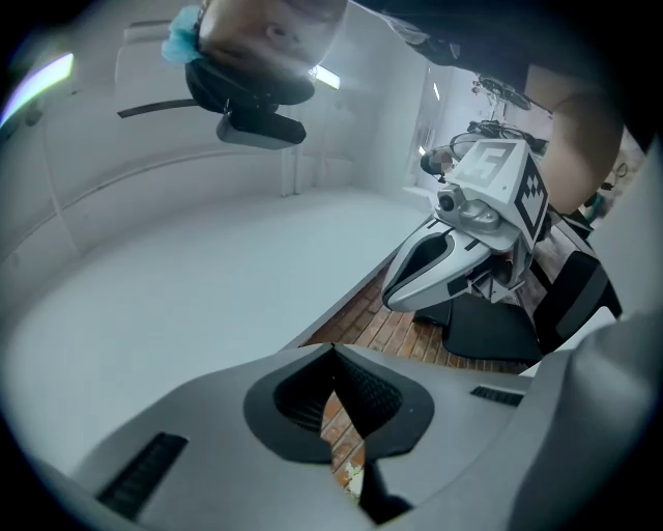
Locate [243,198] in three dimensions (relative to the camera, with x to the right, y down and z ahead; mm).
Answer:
(-947, -739, 1502)

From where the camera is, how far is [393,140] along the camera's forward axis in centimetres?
226.3

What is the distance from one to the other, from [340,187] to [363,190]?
450 mm

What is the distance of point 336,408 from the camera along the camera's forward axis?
0.42m

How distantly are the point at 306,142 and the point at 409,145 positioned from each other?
1.80m

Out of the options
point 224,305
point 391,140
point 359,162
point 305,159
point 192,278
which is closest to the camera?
point 224,305

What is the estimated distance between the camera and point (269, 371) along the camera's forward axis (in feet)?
0.23

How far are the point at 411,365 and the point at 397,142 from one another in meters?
3.35

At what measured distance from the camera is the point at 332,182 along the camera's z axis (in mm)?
2529

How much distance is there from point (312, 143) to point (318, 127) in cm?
27.8

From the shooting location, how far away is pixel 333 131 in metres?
2.04

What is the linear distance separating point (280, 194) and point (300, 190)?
28.1 cm

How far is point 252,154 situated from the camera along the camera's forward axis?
1.42 meters

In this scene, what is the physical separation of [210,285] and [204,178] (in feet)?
4.44

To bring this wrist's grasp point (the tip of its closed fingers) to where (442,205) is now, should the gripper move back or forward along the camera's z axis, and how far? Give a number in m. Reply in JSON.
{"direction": "forward", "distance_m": 0.029}

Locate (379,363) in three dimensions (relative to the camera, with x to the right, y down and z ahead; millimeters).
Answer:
(28, 56, 79)

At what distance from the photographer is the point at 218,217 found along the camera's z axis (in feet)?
3.56

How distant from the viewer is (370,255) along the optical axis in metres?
0.94

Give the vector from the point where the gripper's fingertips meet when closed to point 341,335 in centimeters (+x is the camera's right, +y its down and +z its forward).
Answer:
(3.9, 25.3, 54.4)

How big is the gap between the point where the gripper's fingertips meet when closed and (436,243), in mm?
138

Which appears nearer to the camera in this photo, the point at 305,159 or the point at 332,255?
the point at 332,255

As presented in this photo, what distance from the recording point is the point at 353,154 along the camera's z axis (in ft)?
8.70

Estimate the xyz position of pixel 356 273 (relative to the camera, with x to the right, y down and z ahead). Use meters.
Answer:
(0.133, 0.036, 0.786)

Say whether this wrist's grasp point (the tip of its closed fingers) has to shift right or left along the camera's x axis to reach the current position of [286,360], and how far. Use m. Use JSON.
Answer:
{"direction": "left", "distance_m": 0.034}

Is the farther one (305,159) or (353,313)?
(305,159)

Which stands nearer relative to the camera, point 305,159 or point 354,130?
point 305,159

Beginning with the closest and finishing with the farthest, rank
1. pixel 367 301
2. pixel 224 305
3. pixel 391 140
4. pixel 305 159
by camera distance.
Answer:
pixel 224 305, pixel 367 301, pixel 305 159, pixel 391 140
